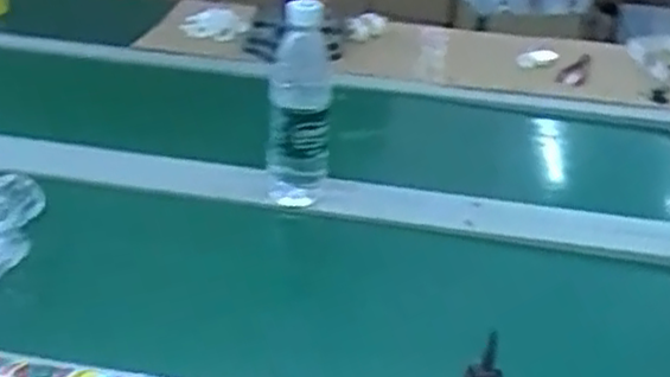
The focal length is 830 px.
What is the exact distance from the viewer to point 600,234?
0.962m

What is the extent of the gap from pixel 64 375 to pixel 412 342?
53.7 centimetres

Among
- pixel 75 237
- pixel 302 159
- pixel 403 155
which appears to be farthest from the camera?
pixel 403 155

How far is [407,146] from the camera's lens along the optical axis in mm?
1285

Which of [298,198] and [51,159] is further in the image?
[51,159]

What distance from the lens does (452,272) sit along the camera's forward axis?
3.369 feet

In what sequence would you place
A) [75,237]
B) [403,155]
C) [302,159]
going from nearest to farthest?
[302,159] → [75,237] → [403,155]

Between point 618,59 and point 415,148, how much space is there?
435 millimetres

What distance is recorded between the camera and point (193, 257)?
1060 mm

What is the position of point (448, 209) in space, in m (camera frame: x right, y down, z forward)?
(0.137, 0.025, 1.001)

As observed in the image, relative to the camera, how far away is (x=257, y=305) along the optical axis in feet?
3.623

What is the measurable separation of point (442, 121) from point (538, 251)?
1.156 feet

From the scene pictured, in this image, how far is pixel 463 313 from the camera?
3.514 feet

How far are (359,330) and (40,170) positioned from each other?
0.467 m

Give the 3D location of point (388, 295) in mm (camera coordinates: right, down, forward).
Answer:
(68, 136, 1056)

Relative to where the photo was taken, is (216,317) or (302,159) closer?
(302,159)

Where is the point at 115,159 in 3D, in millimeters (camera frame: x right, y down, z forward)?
(-283, -37, 1080)

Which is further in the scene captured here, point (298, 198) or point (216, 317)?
point (216, 317)

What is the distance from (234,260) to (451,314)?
287 mm

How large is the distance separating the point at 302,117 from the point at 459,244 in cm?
24.5

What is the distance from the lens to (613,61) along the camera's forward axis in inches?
56.80

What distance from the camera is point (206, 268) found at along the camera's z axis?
1.066 meters

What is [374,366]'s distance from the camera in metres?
1.133
